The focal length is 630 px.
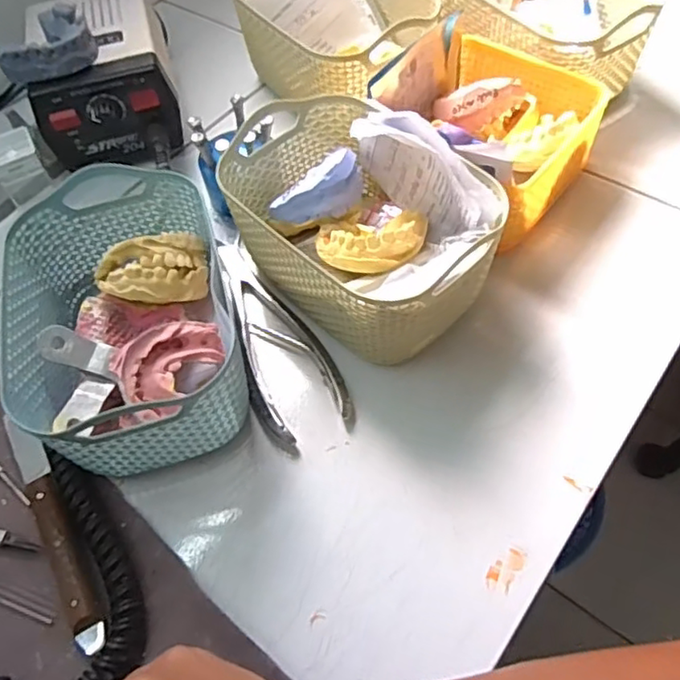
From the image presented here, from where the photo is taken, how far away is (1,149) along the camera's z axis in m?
0.457

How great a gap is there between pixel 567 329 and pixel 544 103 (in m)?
0.184

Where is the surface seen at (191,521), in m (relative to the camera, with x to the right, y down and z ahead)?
(-0.084, 0.102, 0.357)

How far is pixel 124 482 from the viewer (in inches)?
14.58

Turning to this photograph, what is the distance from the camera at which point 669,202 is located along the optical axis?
18.04 inches

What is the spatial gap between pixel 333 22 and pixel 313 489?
37.3 cm

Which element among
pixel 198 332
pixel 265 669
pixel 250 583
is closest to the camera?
pixel 265 669

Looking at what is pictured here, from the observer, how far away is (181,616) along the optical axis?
0.322 metres

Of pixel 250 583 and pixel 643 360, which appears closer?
pixel 250 583

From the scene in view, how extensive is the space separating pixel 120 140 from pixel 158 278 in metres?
0.178

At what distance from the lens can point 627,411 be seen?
37.1cm

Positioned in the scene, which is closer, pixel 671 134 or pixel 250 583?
pixel 250 583

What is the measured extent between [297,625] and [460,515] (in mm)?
104

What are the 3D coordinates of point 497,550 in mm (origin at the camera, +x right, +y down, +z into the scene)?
(83, 112, 337)

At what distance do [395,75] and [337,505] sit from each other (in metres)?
0.287

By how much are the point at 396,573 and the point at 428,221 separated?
0.217 metres

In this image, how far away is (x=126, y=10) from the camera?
0.491m

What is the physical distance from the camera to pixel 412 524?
348 mm

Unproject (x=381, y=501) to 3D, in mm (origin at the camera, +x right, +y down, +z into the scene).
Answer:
(23, 91, 356)

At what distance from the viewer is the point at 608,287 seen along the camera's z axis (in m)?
0.421

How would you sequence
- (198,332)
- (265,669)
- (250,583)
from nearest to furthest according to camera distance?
1. (265,669)
2. (250,583)
3. (198,332)

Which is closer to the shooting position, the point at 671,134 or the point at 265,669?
the point at 265,669

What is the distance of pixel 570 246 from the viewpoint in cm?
44.2
